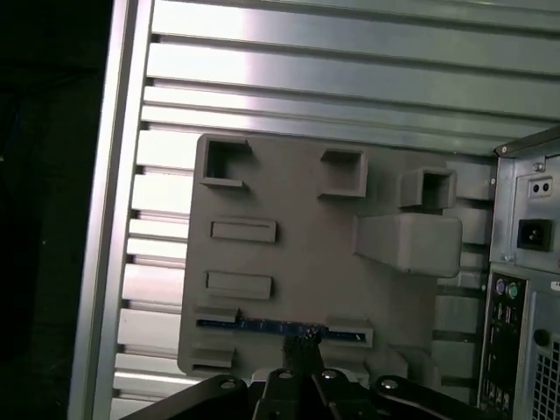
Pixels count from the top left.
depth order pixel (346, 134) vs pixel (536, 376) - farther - Pixel (346, 134).
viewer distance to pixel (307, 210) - 299 millimetres.
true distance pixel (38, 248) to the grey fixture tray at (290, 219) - 1115 millimetres.
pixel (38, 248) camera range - 1089 millimetres.
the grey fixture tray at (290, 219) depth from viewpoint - 299 millimetres.
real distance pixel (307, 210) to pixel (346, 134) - 77 millimetres.
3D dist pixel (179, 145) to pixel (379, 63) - 193 millimetres.
